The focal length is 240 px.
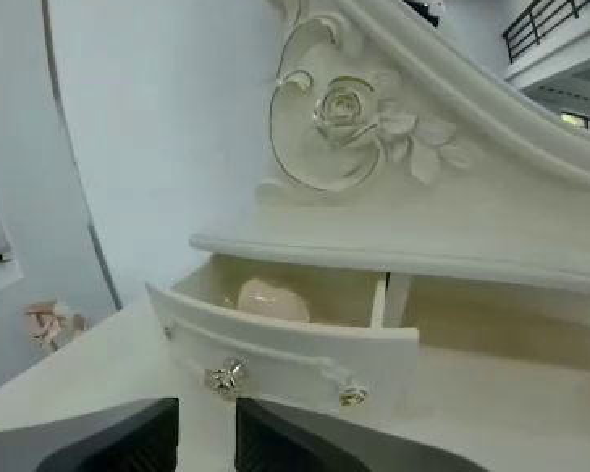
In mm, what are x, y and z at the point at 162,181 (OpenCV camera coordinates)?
(-263, -123, 459)

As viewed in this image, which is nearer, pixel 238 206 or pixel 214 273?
pixel 214 273

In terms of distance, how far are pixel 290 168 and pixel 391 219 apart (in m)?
0.132

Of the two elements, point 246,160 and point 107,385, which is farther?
point 246,160

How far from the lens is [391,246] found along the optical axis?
176 millimetres

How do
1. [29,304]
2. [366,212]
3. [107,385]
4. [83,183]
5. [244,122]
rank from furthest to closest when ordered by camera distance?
[83,183] > [29,304] > [244,122] > [366,212] > [107,385]

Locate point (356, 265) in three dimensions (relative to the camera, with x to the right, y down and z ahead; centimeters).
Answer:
(4.1, 1.9, 16.8)

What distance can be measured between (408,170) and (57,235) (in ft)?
2.852

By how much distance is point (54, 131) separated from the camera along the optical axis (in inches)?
20.14

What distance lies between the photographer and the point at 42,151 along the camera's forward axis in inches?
18.99

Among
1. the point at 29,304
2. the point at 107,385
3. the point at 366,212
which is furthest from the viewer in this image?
the point at 29,304

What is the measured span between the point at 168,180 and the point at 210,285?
328mm

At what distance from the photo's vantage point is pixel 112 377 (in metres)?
0.158

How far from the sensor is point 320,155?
0.951ft

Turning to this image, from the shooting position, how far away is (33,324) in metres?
0.406

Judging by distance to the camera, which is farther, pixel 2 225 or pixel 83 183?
pixel 83 183

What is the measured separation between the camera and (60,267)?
20.82 inches

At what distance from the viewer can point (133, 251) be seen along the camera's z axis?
0.578m

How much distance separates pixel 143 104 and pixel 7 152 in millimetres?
474

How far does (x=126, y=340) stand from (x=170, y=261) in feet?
1.105

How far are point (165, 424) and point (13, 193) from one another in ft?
2.703

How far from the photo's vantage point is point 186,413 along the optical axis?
0.140 m

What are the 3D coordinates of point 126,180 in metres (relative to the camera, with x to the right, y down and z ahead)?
(-0.390, -0.154, 0.502)
